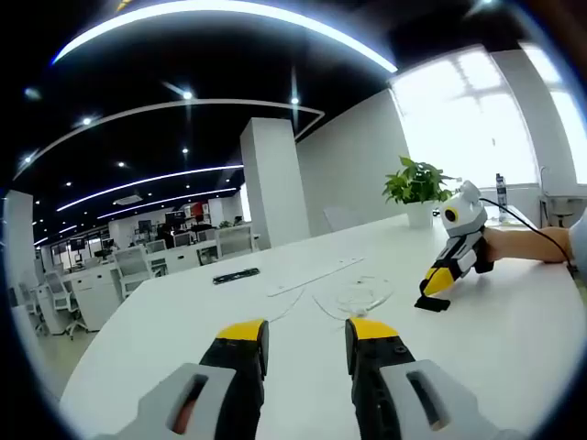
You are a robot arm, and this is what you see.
Q: How far apart are the spot at column 231, row 165 and the spot at column 352, row 153 in real space, point to point (millimetres)?
A: 3071 millimeters
Q: Out of the spot at column 257, row 345 and the spot at column 231, row 165, which is closer in?
A: The spot at column 257, row 345
Q: Give me the range from the camera to the spot at column 352, row 153. In millimetres, please.
A: 2838 millimeters
Q: Estimate depth: the spot at column 348, row 115. In millimetres, please.
A: 2710 millimeters
Q: How far is the spot at column 257, row 345 located from the spot at column 402, row 242 (millimetres)?
A: 672 millimeters
Q: Report the depth value at the spot at column 398, row 287. In millimetres, please.
A: 317 millimeters
